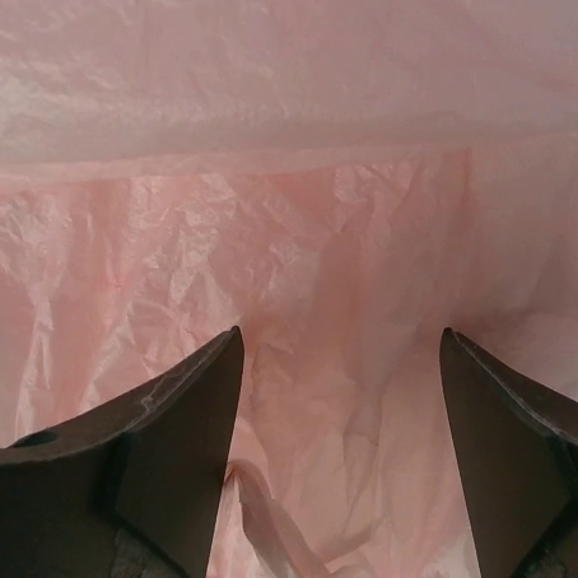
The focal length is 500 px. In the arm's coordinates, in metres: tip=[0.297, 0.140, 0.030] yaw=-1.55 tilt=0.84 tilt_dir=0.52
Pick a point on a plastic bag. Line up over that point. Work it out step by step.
Plastic bag: at (344, 163)
Spot straight below the gripper: (357, 333)
Gap right in the image ≈ -0.006 m
Gap up in the image ≈ 0.054 m
Image right, in the arm's axes = (cos(yaw), sin(yaw)) = (cos(-1.55), sin(-1.55)) = (0.021, -1.000)
Image up, in the arm's axes = (-sin(yaw), cos(yaw)) = (1.000, 0.021)
Move = gap right * image right + gap up * image up = -0.006 * (0.021, -1.000) + 0.054 * (1.000, 0.021) = (0.054, 0.007) m
Goal = tip + move = (0.297, 0.140) + (0.054, 0.007) = (0.351, 0.147) m
Length of the move = sqrt(0.054^2 + 0.007^2) = 0.054 m
Already lined up (within 0.02 m)? 0.054 >= 0.02, so no
